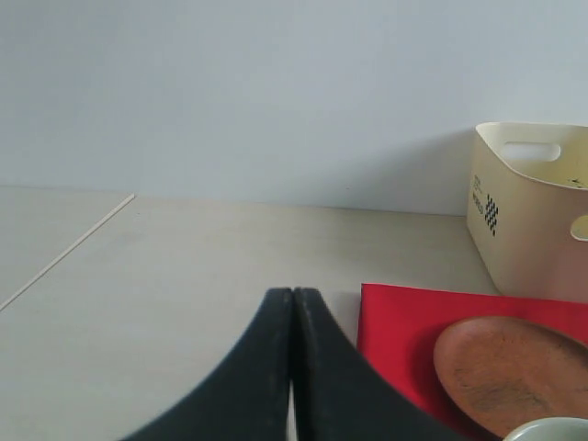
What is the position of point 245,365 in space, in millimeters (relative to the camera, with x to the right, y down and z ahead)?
(-8, 29, 79)

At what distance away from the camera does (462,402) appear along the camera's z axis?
0.35 metres

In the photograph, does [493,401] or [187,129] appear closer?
[493,401]

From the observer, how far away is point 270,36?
62.5 cm

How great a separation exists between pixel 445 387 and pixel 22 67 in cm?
71.5

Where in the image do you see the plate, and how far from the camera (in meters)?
[514,368], 0.392 meters

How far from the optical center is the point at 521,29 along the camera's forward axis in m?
0.57

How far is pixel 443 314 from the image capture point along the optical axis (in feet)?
1.50

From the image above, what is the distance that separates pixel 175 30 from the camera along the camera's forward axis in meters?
0.64

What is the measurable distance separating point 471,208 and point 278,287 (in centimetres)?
29.7

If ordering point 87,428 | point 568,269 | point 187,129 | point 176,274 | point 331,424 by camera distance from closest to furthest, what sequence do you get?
point 331,424 → point 87,428 → point 568,269 → point 176,274 → point 187,129

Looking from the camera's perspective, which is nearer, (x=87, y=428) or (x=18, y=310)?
(x=87, y=428)

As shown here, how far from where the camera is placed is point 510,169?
0.47 m

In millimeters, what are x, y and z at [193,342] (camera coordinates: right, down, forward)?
(-95, 136, 436)

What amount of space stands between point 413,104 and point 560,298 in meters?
0.30

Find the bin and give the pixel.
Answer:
(533, 203)

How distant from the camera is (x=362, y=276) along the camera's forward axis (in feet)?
1.77

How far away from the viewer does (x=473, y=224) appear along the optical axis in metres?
0.62

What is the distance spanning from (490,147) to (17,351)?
54.8cm
